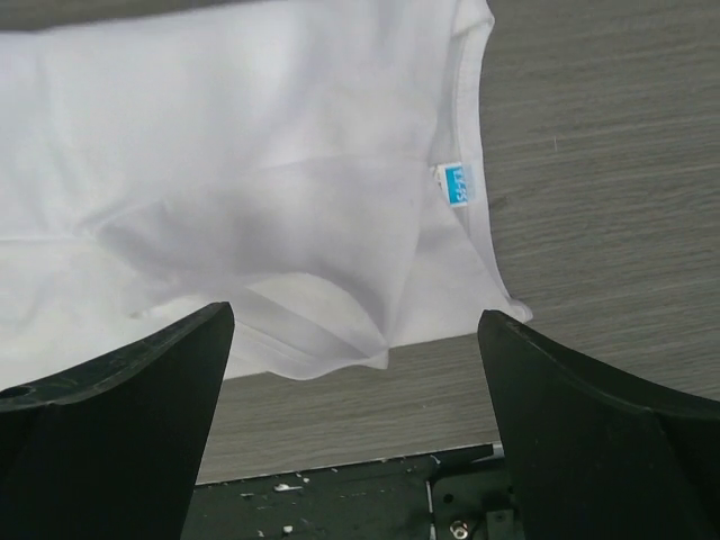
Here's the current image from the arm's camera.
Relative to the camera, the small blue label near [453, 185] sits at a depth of 25 cm.
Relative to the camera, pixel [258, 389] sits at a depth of 26 cm.
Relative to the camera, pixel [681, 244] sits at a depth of 26 cm.
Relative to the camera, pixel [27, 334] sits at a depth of 25 cm.
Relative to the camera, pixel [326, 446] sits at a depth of 27 cm.
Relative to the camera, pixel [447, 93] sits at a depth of 24 cm.
